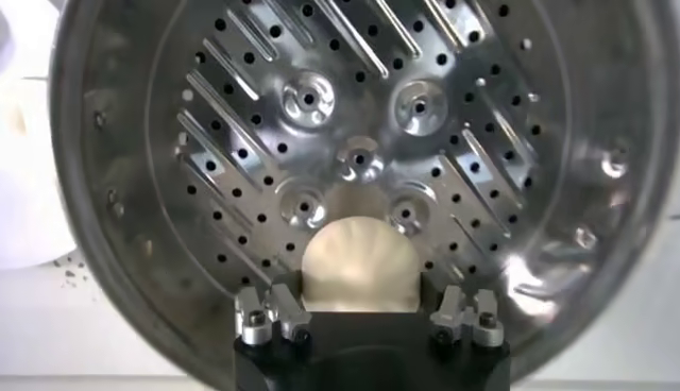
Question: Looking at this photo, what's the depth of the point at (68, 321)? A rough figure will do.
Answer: 437 millimeters

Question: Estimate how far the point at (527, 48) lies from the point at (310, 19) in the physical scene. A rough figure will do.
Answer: 133 millimeters

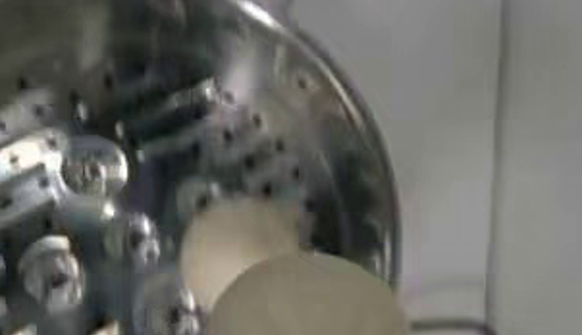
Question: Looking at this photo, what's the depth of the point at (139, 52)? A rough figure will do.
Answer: 432 millimeters

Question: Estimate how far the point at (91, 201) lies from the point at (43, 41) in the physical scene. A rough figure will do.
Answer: 111 millimeters

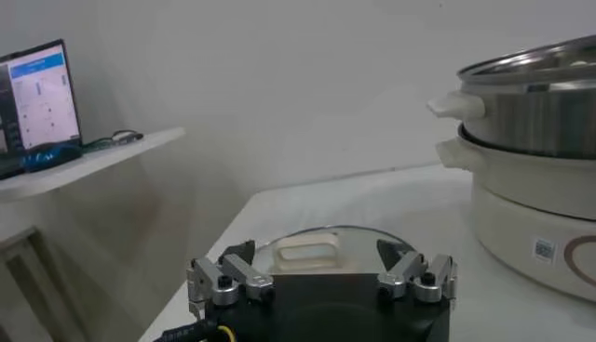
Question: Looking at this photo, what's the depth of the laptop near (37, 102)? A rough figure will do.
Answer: 710 millimeters

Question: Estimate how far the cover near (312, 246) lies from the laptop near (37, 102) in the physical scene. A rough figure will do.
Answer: 759 millimeters

